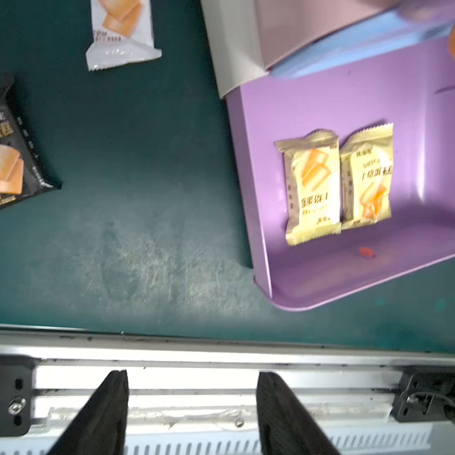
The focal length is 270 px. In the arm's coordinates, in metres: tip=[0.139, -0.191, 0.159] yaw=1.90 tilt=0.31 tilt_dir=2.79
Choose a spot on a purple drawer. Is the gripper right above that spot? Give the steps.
Purple drawer: pixel (409, 87)
Where the gripper would land: (160, 257)
Error right in the image: about 0.225 m
Error up in the image: about 0.137 m
Image right, in the arm's axes = (cos(yaw), sin(yaw)) = (cos(1.90), sin(1.90)) = (-0.323, 0.946)
Image up, in the arm's axes = (-sin(yaw), cos(yaw)) = (-0.946, -0.323)
Move = error right * image right + error up * image up = 0.225 * (-0.323, 0.946) + 0.137 * (-0.946, -0.323) = (-0.202, 0.169) m
Goal = tip + move = (0.139, -0.191) + (-0.202, 0.169) = (-0.063, -0.022) m
Distance to move = sqrt((-0.202)^2 + 0.169^2) = 0.263 m
Lined up (within 0.02 m)? 0.263 >= 0.02, so no
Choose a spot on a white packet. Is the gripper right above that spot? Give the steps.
White packet: pixel (123, 44)
Where the gripper would land: (160, 257)
Error right in the image: about -0.021 m
Error up in the image: about 0.154 m
Image right, in the arm's axes = (cos(yaw), sin(yaw)) = (cos(1.90), sin(1.90)) = (-0.323, 0.946)
Image up, in the arm's axes = (-sin(yaw), cos(yaw)) = (-0.946, -0.323)
Move = error right * image right + error up * image up = -0.021 * (-0.323, 0.946) + 0.154 * (-0.946, -0.323) = (-0.139, -0.070) m
Goal = tip + move = (0.139, -0.191) + (-0.139, -0.070) = (0.000, -0.261) m
Distance to move = sqrt((-0.139)^2 + (-0.070)^2) = 0.156 m
Lined up (within 0.02 m)? 0.156 >= 0.02, so no
